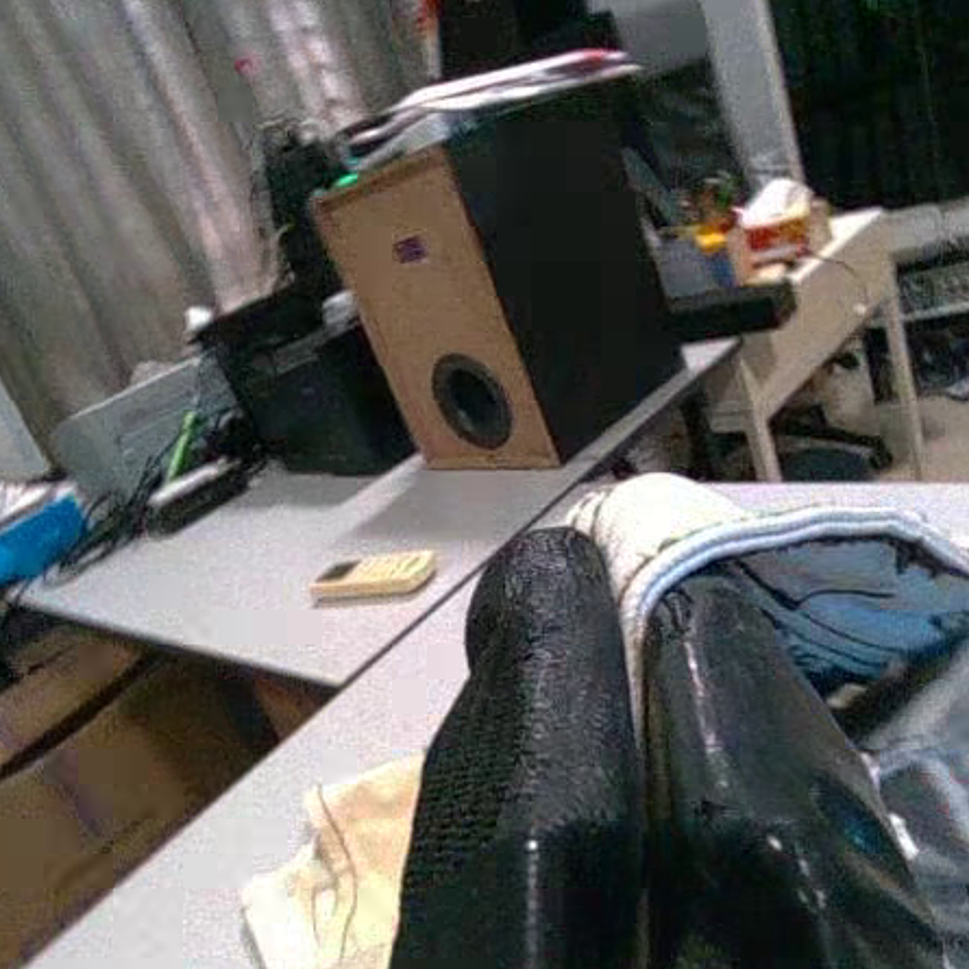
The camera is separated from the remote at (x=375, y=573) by 783 mm.
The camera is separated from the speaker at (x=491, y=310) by 837 mm.
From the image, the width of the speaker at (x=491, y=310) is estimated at 307 mm.
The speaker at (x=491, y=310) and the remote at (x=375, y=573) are 270 mm apart.
